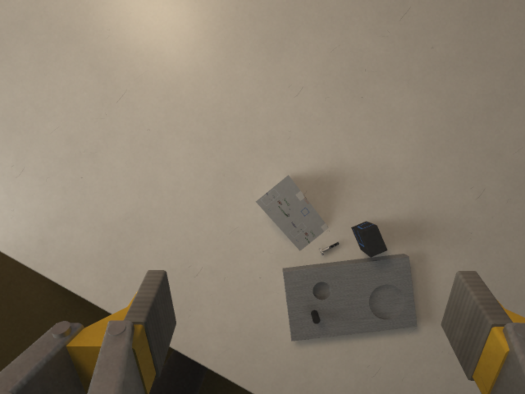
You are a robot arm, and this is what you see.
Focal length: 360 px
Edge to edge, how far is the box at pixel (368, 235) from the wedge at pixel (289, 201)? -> 27 millimeters.
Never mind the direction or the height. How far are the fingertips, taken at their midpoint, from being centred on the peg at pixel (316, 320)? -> 118 millimeters.
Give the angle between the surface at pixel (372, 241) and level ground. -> 0°.
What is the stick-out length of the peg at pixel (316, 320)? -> 21 millimeters.
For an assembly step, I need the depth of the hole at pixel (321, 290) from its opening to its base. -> 12 millimeters.
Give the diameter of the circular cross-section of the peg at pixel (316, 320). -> 9 millimeters.
